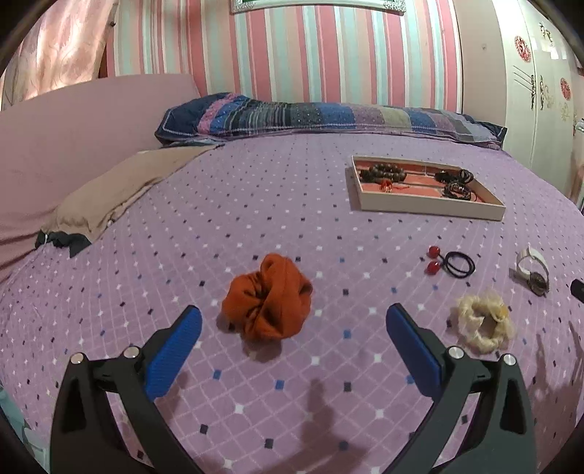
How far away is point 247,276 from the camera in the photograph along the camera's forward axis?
0.697 ft

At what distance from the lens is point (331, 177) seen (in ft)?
1.715

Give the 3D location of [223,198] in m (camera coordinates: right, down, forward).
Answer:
(-0.144, -0.086, 0.452)

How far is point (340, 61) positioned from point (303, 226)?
5.522 feet

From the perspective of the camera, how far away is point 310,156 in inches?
27.11

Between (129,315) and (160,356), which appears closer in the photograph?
(160,356)

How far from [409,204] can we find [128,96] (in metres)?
1.371

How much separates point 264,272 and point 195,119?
1308 mm

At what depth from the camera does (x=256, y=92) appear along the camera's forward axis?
4.928 feet

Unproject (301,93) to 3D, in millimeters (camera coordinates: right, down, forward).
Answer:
(71, -1135, 1487)

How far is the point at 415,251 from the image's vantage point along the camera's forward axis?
0.904 feet

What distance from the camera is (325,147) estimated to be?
0.775 m

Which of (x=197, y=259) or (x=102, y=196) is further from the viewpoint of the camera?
(x=102, y=196)

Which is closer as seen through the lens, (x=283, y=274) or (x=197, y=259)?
(x=283, y=274)

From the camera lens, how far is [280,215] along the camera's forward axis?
0.374 meters

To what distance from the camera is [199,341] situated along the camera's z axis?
7.24 inches

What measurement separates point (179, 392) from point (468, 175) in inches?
26.15

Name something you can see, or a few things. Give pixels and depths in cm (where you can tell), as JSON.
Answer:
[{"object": "tray", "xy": [427, 210], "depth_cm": 35.1}, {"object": "orange scrunchie", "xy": [268, 301], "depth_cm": 15.6}, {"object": "cream flower scrunchie", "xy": [482, 323]}, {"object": "purple bedspread", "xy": [219, 226], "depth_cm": 35.8}, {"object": "white watch", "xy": [531, 270]}]
